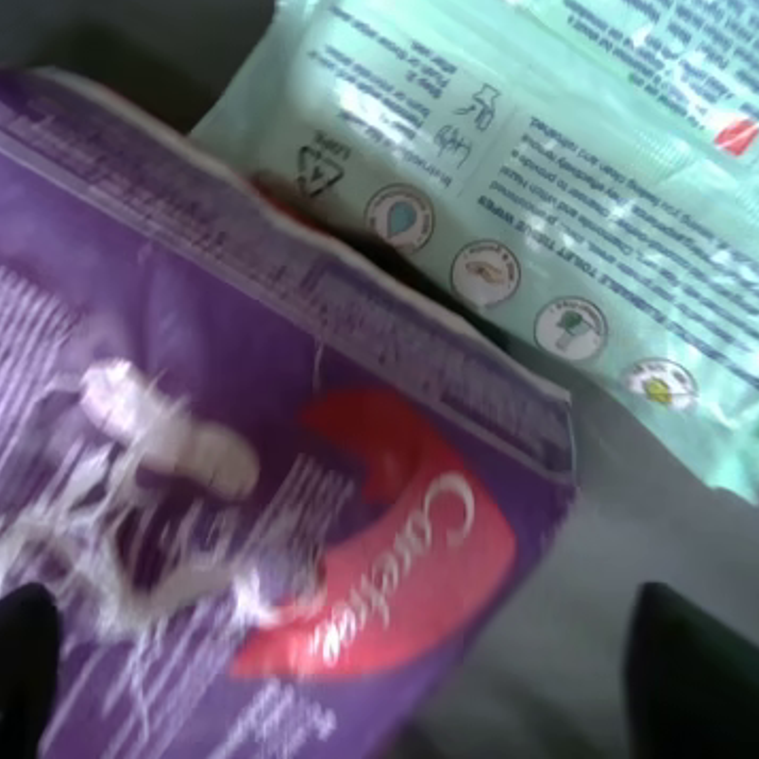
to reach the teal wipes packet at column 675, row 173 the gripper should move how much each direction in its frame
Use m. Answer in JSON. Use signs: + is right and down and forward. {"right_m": 0.060, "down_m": -0.052, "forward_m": 0.050}
